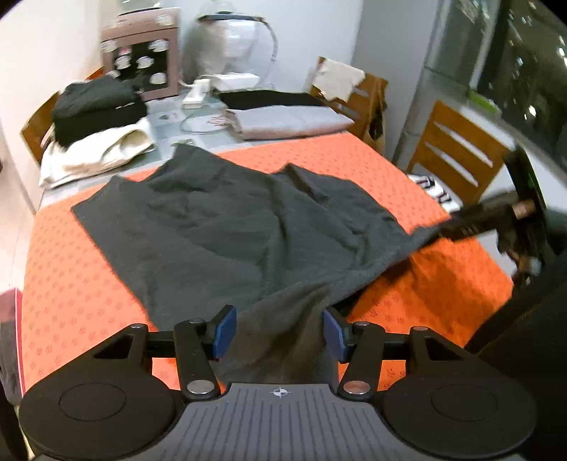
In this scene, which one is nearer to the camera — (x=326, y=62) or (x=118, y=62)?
(x=118, y=62)

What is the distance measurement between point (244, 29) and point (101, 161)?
0.60 m

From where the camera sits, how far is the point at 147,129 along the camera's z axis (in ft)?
1.52

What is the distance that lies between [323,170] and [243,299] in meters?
0.34

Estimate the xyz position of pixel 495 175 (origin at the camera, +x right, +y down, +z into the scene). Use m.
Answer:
(0.856, -0.288, 0.765)

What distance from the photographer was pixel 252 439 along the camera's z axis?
1.69 inches

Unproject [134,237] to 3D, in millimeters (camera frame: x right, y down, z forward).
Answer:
(-206, -14, 336)

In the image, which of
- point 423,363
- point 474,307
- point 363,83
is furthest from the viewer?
point 363,83

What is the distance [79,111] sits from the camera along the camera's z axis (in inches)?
15.38

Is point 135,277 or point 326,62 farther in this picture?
point 326,62

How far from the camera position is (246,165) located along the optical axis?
0.50m

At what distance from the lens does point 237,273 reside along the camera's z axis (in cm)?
32.3

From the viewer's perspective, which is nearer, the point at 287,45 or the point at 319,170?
the point at 319,170

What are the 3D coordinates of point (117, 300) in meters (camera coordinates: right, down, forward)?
(-0.202, 0.065, 0.282)

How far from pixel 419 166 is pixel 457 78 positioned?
661 millimetres

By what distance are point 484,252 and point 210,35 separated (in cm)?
98.6

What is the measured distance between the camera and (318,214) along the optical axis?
38.2cm

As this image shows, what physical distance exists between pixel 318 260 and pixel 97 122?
544 mm

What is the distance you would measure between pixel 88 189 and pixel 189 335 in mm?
495

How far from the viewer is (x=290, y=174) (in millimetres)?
475

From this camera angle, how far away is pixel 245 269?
0.33 metres

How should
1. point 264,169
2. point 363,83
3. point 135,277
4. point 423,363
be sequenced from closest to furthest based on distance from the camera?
point 423,363 < point 135,277 < point 264,169 < point 363,83

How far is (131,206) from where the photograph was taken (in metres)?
0.37
